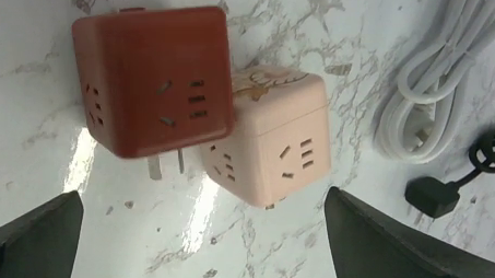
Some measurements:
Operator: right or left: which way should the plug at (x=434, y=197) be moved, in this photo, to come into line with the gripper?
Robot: left
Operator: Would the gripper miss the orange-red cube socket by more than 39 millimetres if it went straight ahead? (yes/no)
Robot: no
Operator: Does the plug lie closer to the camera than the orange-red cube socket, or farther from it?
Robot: farther
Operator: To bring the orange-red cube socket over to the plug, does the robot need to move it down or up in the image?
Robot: down
